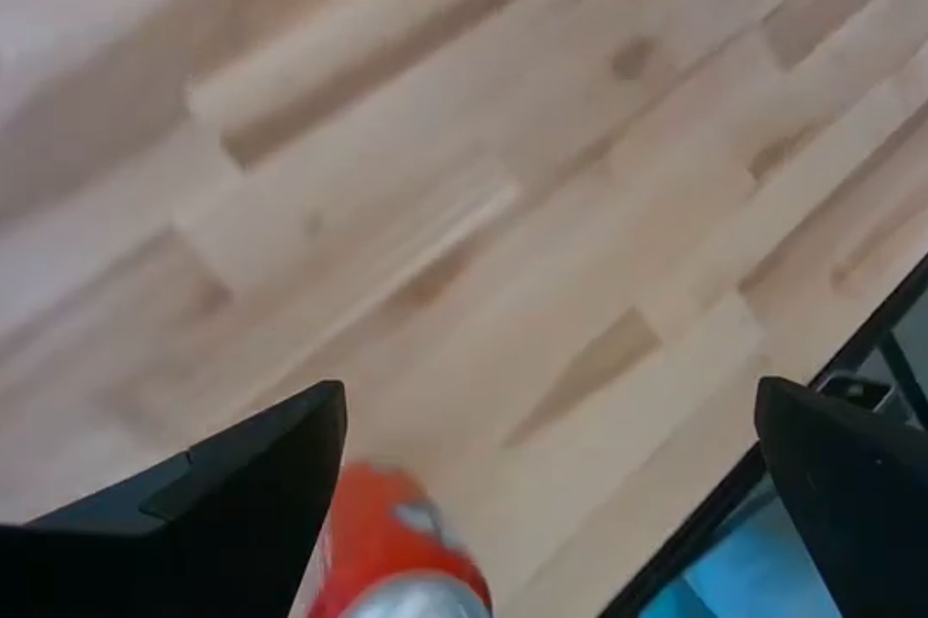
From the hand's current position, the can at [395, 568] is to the left.
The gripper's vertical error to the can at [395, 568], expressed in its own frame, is 90 mm down.
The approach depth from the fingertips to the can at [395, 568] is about 50 mm.
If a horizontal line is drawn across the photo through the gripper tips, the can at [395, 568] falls below it.
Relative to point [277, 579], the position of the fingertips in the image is higher.
